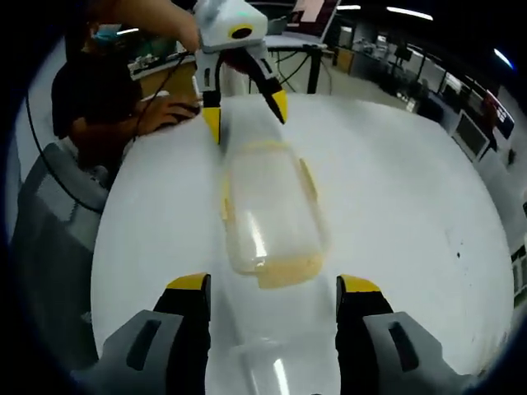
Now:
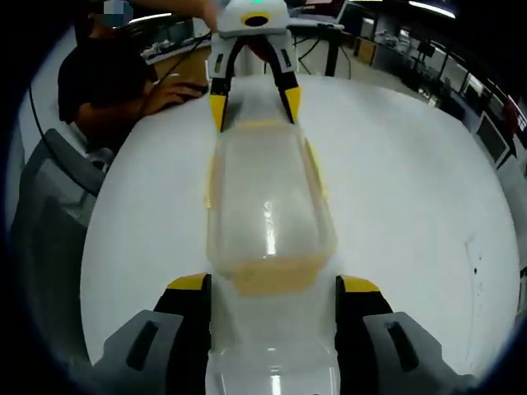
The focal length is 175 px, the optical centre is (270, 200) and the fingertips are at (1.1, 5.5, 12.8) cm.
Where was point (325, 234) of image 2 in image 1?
[324, 237]
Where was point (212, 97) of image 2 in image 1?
[206, 109]
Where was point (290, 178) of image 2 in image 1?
[287, 189]
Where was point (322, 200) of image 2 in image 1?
[318, 207]
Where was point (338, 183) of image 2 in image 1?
[329, 192]
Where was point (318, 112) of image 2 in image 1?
[305, 125]
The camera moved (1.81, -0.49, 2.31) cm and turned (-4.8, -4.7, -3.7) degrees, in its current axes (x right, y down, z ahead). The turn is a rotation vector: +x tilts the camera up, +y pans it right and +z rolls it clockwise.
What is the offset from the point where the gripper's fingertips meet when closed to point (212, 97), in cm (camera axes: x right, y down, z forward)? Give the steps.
In image 1: (206, 109)
Lens distortion: too large to triangulate
Depth ~ 17.4 cm
Right of the camera ~ -7.0 cm
Down from the camera ~ -12.3 cm
From the fingertips = (right, down, depth) - fingertips = (-7.0, -12.3, 17.4) - (1.1, 5.5, 12.8) = (-8.1, -17.8, 4.6) cm
Between the fingers? no
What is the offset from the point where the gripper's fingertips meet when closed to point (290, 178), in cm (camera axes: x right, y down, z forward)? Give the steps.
In image 1: (287, 189)
Lens distortion: small
Without the rotation = (287, 189) rotated by (4.8, 4.7, 3.7) degrees = (303, 176)
Disparity in x = 303 - 290 = 13 px
Pixels from centre = 303 - 270 = 33 px
Depth = (focal length * move right - pixels from centre * move ahead) / disparity = (175 * 1.81 - 33 * 2.31) / 13 = (316.75 - 76.23) / 13 = 240.52 / 13 = 18.5 cm
Right of the camera = (x - centre x) * depth / focal length = (290 - 270) * 18.5 / 175 = 2.1 cm
Down from the camera = (y - centre y) * depth / focal length = (178 - 200) * 18.5 / 175 = -2.3 cm
From the fingertips = (right, down, depth) - fingertips = (2.1, -2.3, 18.5) - (1.1, 5.5, 12.8) = (1.0, -7.8, 5.7) cm
Between the fingers? no
